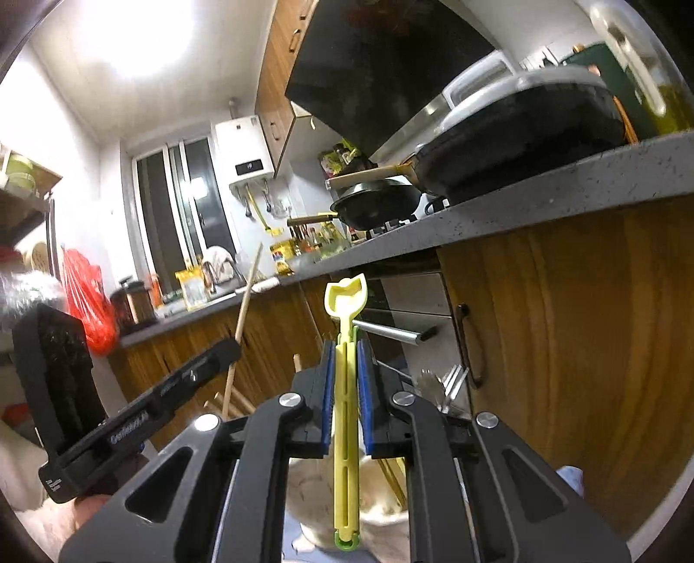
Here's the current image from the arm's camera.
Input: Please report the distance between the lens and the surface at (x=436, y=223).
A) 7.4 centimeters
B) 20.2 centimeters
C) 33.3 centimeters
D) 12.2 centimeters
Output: C)
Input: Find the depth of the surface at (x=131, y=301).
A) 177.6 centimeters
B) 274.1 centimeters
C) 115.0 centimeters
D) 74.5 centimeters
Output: C)
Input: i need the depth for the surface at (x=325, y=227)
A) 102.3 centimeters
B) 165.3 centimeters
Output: B)
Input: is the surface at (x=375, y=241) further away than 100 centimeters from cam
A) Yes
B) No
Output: B)
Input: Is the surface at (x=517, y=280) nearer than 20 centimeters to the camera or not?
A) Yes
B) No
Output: B)
